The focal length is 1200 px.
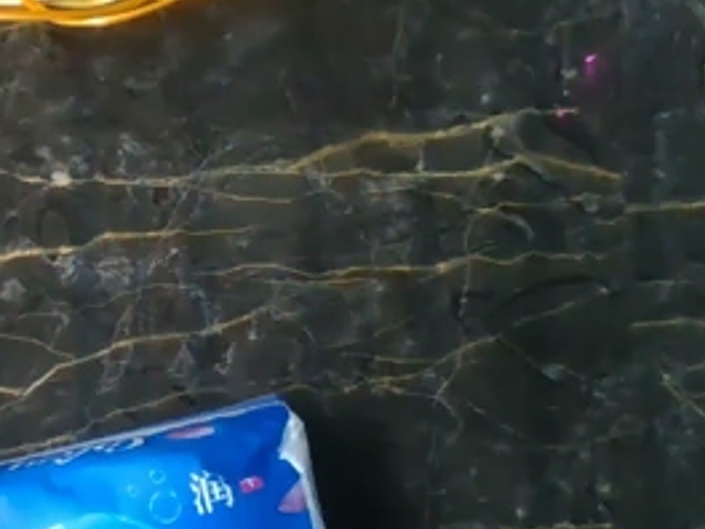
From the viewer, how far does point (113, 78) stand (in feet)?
1.377

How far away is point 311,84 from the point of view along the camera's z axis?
429 millimetres

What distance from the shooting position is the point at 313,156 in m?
0.429

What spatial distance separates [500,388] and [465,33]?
0.414ft

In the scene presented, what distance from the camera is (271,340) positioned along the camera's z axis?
0.425m

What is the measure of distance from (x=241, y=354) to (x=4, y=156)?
0.357ft

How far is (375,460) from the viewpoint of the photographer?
42.8cm

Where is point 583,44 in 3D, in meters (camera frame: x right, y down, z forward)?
(0.081, -0.078, 0.443)

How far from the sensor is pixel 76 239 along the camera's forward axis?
41.6 cm

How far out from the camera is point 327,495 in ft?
1.396

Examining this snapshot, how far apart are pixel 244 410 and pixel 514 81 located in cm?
15.1

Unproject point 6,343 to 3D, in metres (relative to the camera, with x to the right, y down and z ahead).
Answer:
(-0.121, 0.028, 0.412)

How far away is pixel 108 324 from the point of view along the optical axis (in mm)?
417

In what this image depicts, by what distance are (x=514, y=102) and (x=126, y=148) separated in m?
0.138

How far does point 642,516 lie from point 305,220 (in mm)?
158

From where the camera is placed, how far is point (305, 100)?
0.429 meters

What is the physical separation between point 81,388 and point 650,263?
0.206 metres

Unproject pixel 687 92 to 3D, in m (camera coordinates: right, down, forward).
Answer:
(0.117, -0.061, 0.448)
